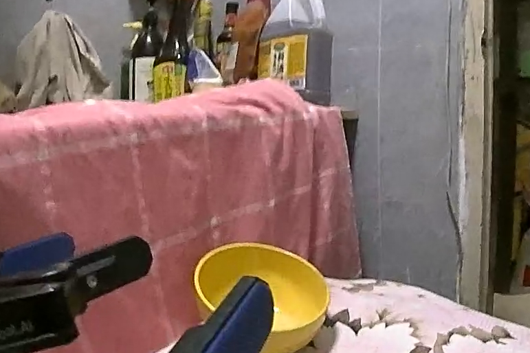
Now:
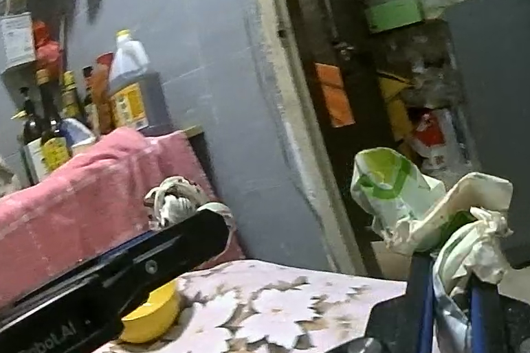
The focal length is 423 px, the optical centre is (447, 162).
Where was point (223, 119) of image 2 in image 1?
[385, 112]
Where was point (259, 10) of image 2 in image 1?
[465, 9]
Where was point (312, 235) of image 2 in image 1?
[447, 270]
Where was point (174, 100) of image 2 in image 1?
[336, 72]
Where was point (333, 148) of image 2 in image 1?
[494, 183]
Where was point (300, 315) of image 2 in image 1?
out of view
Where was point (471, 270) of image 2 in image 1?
moved
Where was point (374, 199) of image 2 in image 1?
moved
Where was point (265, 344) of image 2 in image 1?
out of view
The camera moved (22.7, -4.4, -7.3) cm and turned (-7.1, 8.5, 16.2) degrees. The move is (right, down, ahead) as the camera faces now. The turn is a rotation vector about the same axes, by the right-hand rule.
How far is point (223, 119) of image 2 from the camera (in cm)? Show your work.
In image 1: (385, 112)
Lens distortion: too large to triangulate
Depth by eye: about 83.8 cm
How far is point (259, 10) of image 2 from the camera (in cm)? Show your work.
In image 1: (465, 9)
Lens distortion: too large to triangulate
Depth by eye: about 78.3 cm
